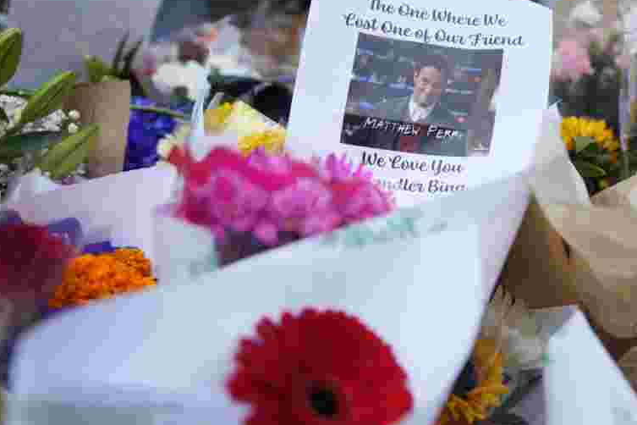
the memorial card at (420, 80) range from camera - 80.1 cm
